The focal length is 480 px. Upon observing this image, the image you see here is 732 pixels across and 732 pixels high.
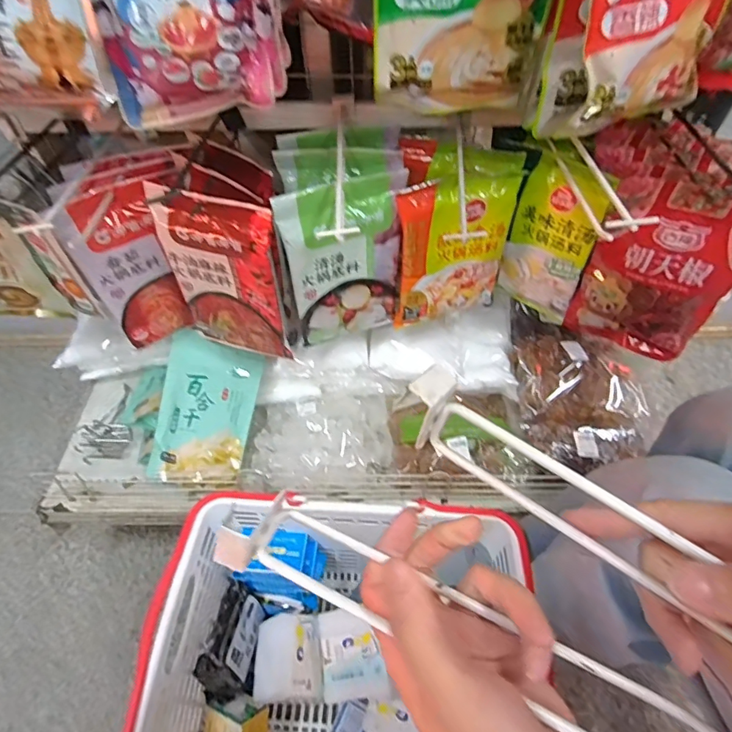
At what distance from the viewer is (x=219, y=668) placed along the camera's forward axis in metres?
0.58

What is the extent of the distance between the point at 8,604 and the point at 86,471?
0.944ft

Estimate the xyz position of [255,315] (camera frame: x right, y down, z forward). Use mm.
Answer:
(-141, -64, 614)

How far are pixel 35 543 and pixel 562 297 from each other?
0.97 metres

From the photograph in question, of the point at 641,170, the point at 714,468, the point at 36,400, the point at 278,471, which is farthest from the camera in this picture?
the point at 36,400

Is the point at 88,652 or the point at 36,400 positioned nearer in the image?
the point at 88,652

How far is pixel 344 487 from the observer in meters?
0.70

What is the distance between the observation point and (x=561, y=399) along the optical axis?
73.8cm

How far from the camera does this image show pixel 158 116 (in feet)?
1.26

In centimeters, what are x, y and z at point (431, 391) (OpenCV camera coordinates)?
(3.6, 1.4, 26.4)

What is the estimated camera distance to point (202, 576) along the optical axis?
64.1 cm

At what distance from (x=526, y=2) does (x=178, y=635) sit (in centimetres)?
76.1

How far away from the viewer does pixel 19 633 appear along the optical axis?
0.76m

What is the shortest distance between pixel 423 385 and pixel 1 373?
44.81 inches

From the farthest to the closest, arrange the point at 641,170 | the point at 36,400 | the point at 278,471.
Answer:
the point at 36,400 → the point at 278,471 → the point at 641,170

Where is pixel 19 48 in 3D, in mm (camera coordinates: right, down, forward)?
(-238, -218, 330)

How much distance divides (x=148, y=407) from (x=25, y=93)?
47.5cm

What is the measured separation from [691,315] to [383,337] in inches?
15.91

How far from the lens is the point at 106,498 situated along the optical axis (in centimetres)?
70.1

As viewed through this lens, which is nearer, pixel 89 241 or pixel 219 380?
pixel 89 241

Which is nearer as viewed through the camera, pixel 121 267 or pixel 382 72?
pixel 382 72

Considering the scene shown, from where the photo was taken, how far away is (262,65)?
14.75 inches

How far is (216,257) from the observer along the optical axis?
559mm
